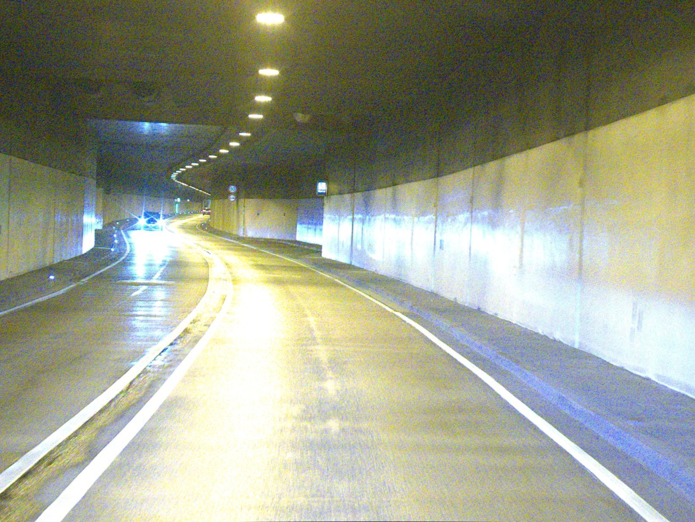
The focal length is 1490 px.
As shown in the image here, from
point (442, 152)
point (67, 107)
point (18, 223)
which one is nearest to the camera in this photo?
point (18, 223)

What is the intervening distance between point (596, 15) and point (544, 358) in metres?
4.69

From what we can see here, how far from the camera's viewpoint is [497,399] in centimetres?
1327

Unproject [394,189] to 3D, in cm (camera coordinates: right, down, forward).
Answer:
(144, -215, 4550)

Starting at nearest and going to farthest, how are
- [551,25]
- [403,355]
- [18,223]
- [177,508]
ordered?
[177,508] < [403,355] < [551,25] < [18,223]

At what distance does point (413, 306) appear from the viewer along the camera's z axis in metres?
27.3

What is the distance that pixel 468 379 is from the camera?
48.9 feet

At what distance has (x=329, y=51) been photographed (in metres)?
29.4

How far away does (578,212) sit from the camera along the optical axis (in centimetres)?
1914

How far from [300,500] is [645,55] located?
8.53 metres

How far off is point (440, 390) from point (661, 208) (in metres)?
2.94

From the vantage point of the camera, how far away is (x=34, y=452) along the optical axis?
1024 cm

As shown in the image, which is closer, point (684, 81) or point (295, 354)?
point (684, 81)

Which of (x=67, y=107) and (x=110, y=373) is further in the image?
(x=67, y=107)

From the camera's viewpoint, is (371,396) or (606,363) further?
(606,363)

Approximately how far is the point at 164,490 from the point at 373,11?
15.6 metres

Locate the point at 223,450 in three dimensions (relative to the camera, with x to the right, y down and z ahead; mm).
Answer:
(-871, 1312, 10434)

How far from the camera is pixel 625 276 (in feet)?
53.4

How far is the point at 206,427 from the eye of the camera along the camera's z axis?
449 inches

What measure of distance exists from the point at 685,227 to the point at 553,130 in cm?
760

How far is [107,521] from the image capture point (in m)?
7.84

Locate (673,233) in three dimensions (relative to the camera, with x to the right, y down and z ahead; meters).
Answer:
(3.11, -0.26, 14.16)

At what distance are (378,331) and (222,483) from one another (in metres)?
12.4
